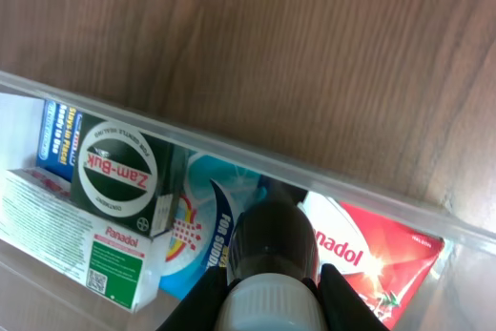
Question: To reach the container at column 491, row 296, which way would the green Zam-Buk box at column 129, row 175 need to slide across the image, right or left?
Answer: right

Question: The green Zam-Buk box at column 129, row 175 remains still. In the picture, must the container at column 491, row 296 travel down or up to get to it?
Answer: up

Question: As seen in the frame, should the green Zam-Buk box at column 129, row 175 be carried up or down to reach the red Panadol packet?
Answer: down

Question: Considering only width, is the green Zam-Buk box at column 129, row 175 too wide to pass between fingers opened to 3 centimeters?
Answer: Yes.

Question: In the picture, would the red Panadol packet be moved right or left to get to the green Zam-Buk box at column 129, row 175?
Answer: left

